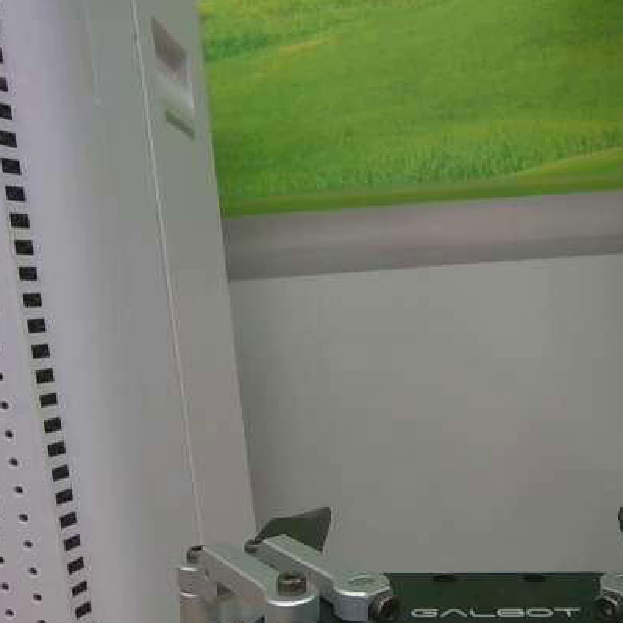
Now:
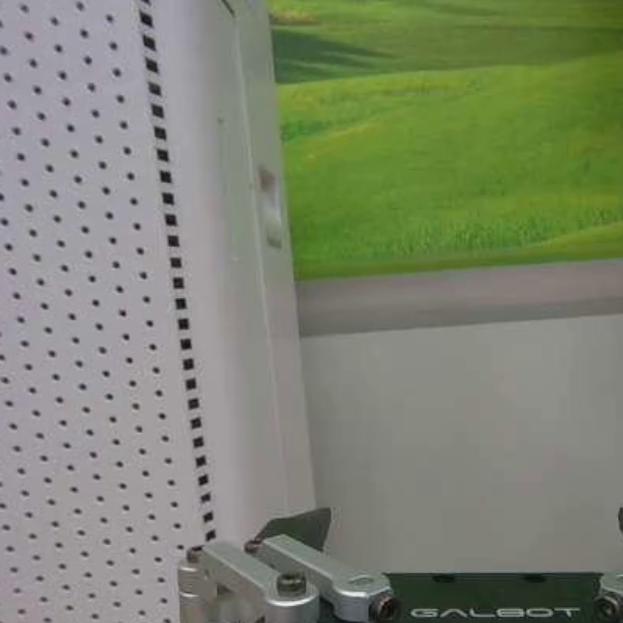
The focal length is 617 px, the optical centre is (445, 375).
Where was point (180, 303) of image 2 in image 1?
[12, 142]
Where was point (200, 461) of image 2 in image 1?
[46, 353]
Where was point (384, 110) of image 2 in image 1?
[339, 22]
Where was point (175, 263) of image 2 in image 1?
[4, 88]
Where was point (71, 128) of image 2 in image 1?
out of view
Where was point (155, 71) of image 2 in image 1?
out of view
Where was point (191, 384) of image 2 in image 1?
[31, 251]
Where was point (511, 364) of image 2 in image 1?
[483, 311]
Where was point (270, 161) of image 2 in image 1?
[179, 31]
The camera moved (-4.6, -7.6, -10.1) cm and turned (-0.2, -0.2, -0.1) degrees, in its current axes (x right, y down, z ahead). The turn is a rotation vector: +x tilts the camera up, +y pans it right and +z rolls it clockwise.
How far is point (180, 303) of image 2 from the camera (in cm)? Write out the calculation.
In image 1: (12, 142)
Lens distortion: small
With the camera's turn undone = (12, 142) rotated by (0.2, 0.2, 0.1) degrees = (15, 139)
Shift in x = 15 - 180 = -165 px
Pixels from centre = 15 - 445 = -430 px
Depth = (focal length * move right - pixels from centre * move ahead) / shift = (617 * (-4.6) - (-430) * (-10.1)) / (-165) = (-2838.2 - 4343) / (-165) = -7181.2 / (-165) = 43.5 cm
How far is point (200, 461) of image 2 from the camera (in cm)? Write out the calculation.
In image 1: (46, 353)
Lens distortion: small
With the camera's turn undone = (46, 353) rotated by (0.2, 0.2, 0.1) degrees = (49, 350)
Shift in x = 49 - 200 = -151 px
Pixels from centre = 49 - 445 = -396 px
Depth = (focal length * move right - pixels from centre * move ahead) / shift = (617 * (-4.6) - (-396) * (-10.1)) / (-151) = (-2838.2 - 3999.6) / (-151) = -6837.8 / (-151) = 45.3 cm
